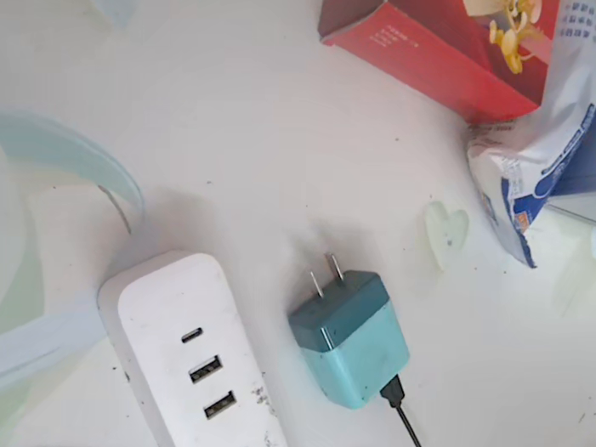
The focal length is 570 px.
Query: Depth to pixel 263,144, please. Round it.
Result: Somewhere near 25 cm.
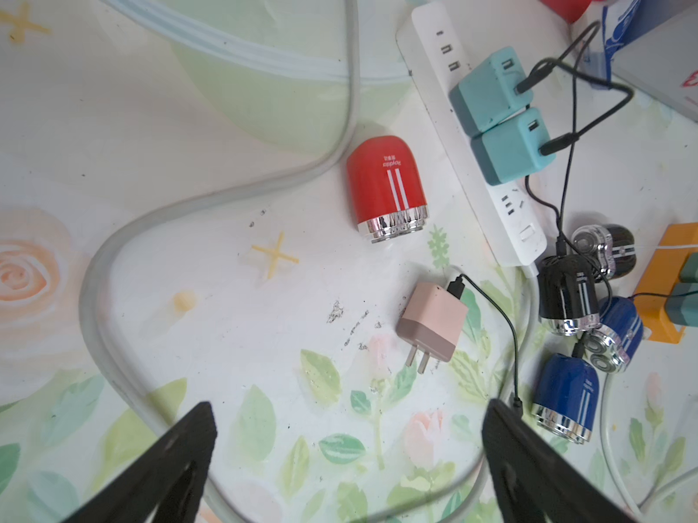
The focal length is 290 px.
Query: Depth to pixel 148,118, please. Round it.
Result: Somewhere near 18 cm.
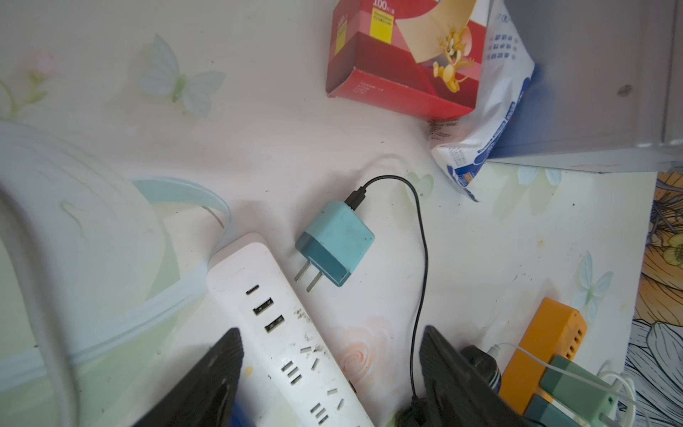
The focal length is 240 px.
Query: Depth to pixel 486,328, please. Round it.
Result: Somewhere near 28 cm.
